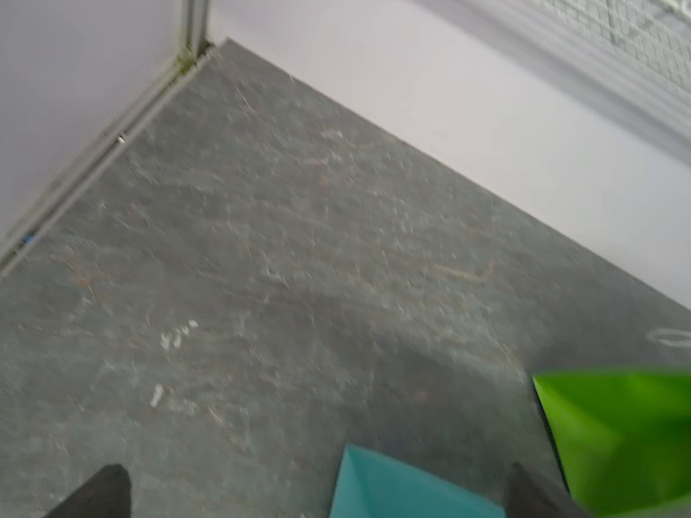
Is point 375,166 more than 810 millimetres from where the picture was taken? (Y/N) N
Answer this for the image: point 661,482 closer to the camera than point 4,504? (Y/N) N
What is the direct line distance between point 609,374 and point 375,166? 361 millimetres
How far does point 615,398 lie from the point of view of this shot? 420 millimetres
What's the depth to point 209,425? 326 millimetres
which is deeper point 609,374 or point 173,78 point 173,78
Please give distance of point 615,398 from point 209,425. 407 millimetres
